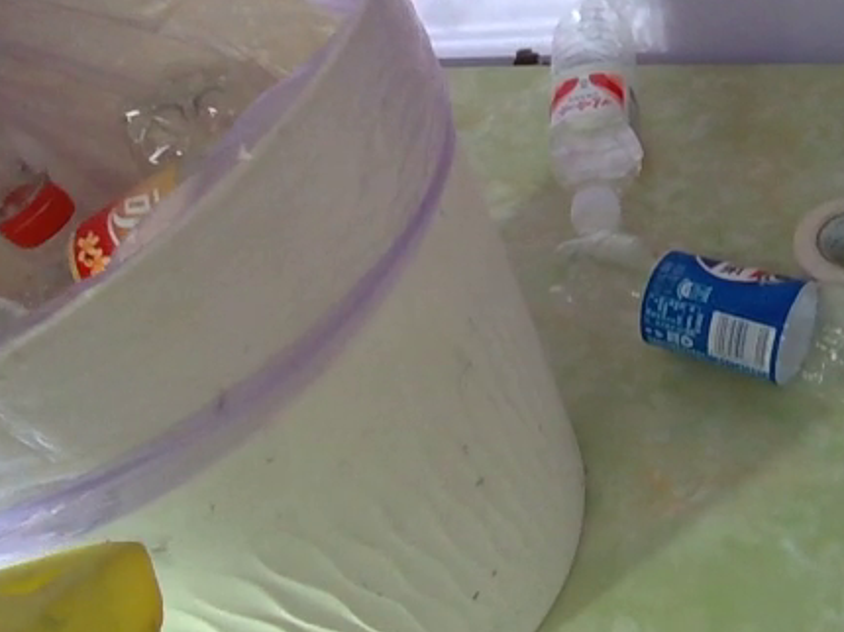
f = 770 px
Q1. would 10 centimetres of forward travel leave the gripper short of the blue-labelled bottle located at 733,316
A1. Yes.

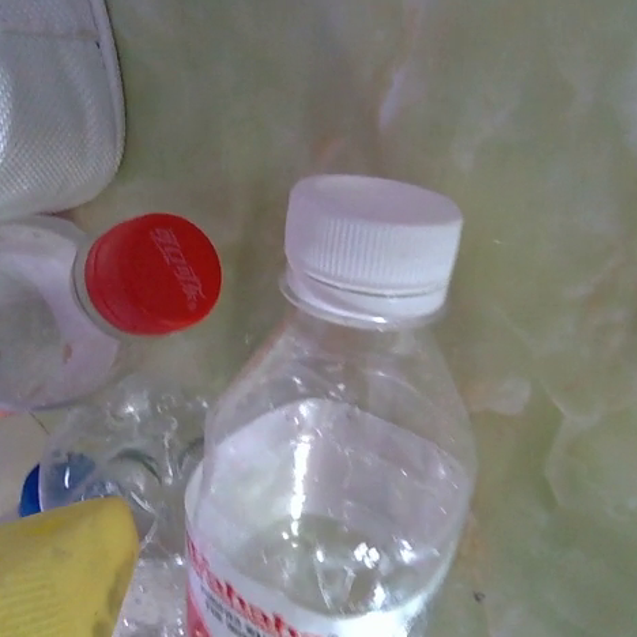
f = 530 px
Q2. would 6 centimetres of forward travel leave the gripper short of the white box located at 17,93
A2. Yes.

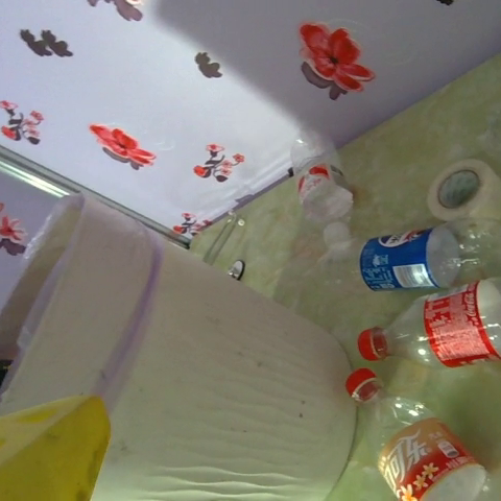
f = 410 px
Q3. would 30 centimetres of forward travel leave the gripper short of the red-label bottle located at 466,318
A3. No.

